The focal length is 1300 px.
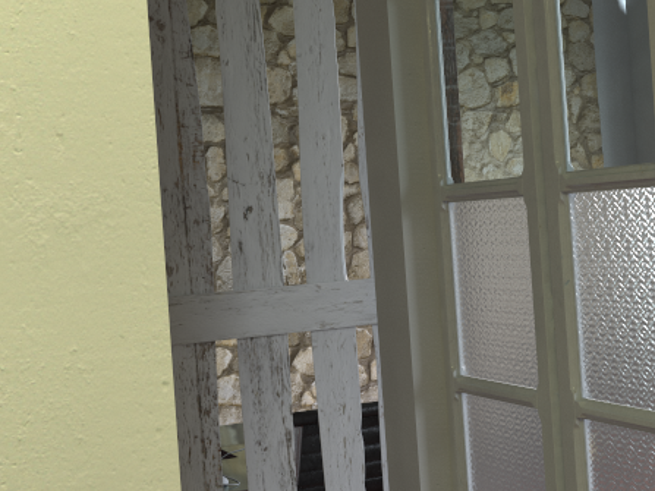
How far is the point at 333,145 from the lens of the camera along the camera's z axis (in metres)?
3.34

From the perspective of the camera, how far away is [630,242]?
7.48 feet

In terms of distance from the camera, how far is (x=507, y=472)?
2.76 metres

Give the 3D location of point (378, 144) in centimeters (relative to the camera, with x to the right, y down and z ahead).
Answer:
(12, -24, 302)

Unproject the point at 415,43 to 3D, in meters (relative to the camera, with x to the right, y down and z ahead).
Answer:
(0.20, -0.46, 2.95)

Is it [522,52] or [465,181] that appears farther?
[465,181]

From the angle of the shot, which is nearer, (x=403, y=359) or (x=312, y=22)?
(x=403, y=359)

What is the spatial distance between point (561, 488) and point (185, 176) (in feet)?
3.99

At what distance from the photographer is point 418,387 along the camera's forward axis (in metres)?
2.95

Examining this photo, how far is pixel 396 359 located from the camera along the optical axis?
9.91 ft

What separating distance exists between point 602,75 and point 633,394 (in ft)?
1.89

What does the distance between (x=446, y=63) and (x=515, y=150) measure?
13.8 inches

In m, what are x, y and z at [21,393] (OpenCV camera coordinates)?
(-0.15, 0.07, 0.66)

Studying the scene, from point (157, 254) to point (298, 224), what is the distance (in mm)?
5681

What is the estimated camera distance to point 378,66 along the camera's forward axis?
2.99m

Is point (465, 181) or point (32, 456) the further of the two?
point (465, 181)

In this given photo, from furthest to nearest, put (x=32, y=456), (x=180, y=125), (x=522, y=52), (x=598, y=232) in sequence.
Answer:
1. (x=180, y=125)
2. (x=522, y=52)
3. (x=598, y=232)
4. (x=32, y=456)

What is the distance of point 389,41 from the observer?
2.93 m

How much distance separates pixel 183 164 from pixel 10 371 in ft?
8.39

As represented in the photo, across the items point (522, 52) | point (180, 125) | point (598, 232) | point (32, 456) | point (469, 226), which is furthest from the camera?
point (180, 125)

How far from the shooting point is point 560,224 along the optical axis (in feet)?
8.10

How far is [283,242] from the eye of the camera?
249 inches

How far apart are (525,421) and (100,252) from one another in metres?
2.10
